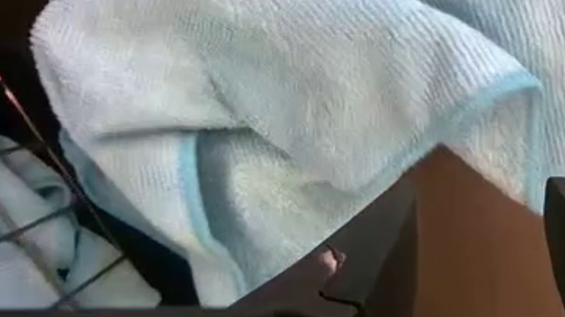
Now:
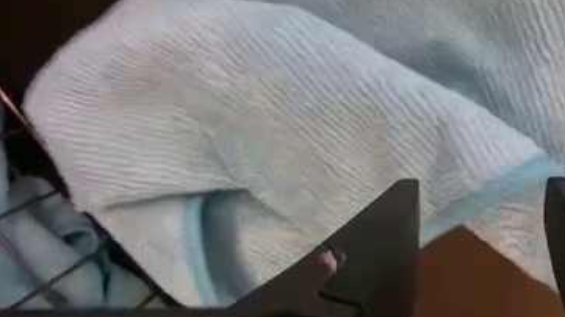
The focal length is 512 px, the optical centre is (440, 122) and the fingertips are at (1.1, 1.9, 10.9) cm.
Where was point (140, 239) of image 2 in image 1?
[132, 173]
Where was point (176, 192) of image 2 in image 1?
[174, 125]
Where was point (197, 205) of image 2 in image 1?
[194, 141]
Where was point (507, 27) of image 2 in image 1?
out of view
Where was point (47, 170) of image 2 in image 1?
[20, 126]
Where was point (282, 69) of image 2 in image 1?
out of view
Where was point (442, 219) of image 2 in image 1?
[432, 132]
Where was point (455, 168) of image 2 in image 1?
[453, 76]
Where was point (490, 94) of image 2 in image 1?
[478, 25]
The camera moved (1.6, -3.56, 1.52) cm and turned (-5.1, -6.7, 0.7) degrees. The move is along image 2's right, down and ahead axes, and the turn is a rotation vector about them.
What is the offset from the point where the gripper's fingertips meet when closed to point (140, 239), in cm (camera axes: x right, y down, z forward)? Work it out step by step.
Same point in image 1: (132, 173)
Lens distortion: small
Without the rotation = (132, 173) rotated by (5.1, 6.7, -0.7) degrees = (210, 129)
Shift in y = 129 − 239 = -110 px
Pixels from centre = 129 − 122 = 7 px
Depth = (focal length × move down − pixels from centre × move ahead) ÷ shift = (512 × (-3.56) − 7 × 1.52) ÷ (-110) = (-1822.72 − 10.64) ÷ (-110) = -1833.36 ÷ (-110) = 16.7 cm
Right of the camera = (x − centre x) × depth ÷ focal length = (140 − 440) × 16.7 ÷ 512 = -9.8 cm
Down from the camera = (y − centre y) × depth ÷ focal length = (239 − 122) × 16.7 ÷ 512 = 3.8 cm
Offset = (right, down, depth) − fingertips = (-9.8, 3.8, 16.7) − (1.1, 1.9, 10.9) = (-10.9, 1.9, 5.8) cm
If I closed now, would that point be between the fingertips? no
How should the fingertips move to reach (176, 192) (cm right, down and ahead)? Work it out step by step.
Same point in image 1: (174, 125)
Lens distortion: small
Without the rotation = (174, 125) rotated by (5.1, 6.7, -0.7) degrees = (245, 83)
Shift in y = 83 − 192 = -109 px
Pixels from centre = 83 − 122 = -39 px
Depth = (focal length × move down − pixels from centre × move ahead) ÷ shift = (512 × (-3.56) − (-39) × 1.52) ÷ (-109) = (-1822.72 − (-59.28)) ÷ (-109) = -1763.44 ÷ (-109) = 16.2 cm
Right of the camera = (x − centre x) × depth ÷ focal length = (176 − 440) × 16.2 ÷ 512 = -8.4 cm
Down from the camera = (y − centre y) × depth ÷ focal length = (192 − 122) × 16.2 ÷ 512 = 2.2 cm
Offset = (right, down, depth) − fingertips = (-8.4, 2.2, 16.2) − (1.1, 1.9, 10.9) = (-9.5, 0.3, 5.3) cm
If I closed now, would that point be between the fingertips? no
